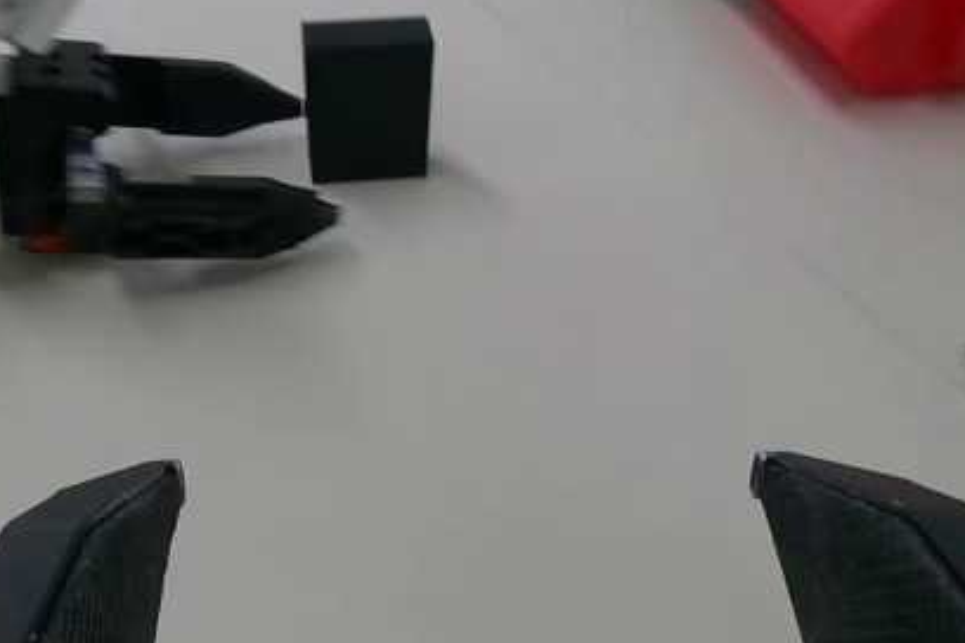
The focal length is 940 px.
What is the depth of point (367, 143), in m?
0.339
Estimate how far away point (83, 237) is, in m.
0.293
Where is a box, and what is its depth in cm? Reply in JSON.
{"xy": [367, 98], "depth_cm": 32.5}
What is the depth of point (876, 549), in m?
0.079
